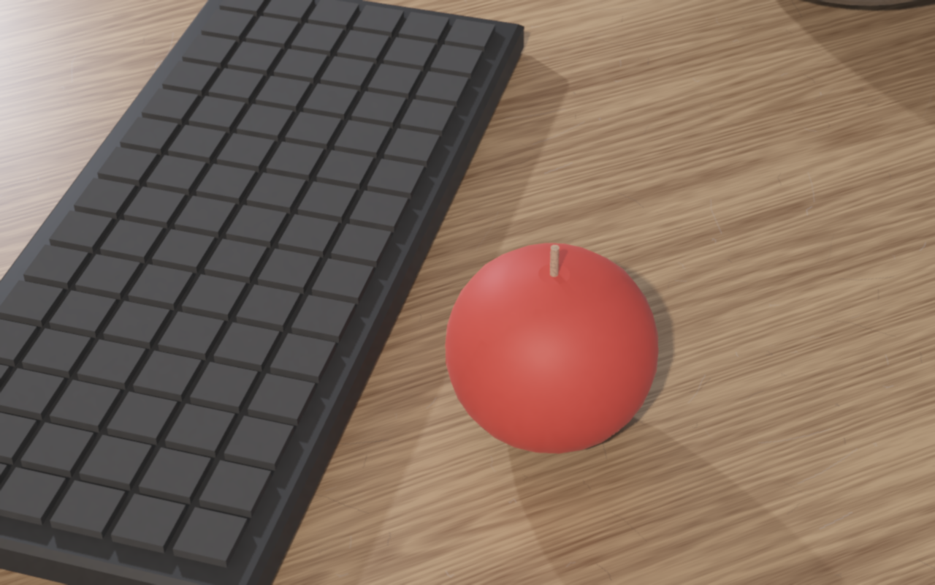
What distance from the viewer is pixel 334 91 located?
650mm

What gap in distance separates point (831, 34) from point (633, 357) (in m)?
0.259

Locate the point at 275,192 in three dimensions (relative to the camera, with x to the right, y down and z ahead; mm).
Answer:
(-67, -35, 605)

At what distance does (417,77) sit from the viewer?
657 millimetres

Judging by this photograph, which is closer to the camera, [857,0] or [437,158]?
[437,158]

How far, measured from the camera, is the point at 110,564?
485 millimetres

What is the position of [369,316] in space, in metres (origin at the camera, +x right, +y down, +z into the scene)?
(-0.032, 0.008, 0.561)

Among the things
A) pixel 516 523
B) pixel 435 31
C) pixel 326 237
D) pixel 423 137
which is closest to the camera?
pixel 516 523

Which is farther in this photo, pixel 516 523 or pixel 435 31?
pixel 435 31

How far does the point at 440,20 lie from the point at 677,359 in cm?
19.4

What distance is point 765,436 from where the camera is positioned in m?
0.539

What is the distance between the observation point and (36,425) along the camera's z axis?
0.524m

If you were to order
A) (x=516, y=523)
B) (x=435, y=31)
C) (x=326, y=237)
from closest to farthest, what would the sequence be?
(x=516, y=523) < (x=326, y=237) < (x=435, y=31)

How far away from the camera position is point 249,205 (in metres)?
0.603

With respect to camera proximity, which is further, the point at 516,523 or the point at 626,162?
the point at 626,162

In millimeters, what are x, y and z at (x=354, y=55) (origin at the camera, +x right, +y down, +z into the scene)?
(-44, -92, 668)

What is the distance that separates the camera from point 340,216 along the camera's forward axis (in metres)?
0.594

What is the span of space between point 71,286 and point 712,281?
8.54 inches

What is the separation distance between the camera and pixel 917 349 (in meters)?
0.567

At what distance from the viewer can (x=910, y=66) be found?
689 millimetres

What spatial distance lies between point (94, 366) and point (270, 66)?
17.1 centimetres

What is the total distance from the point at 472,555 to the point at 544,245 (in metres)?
0.095

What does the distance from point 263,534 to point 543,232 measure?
17.4 cm
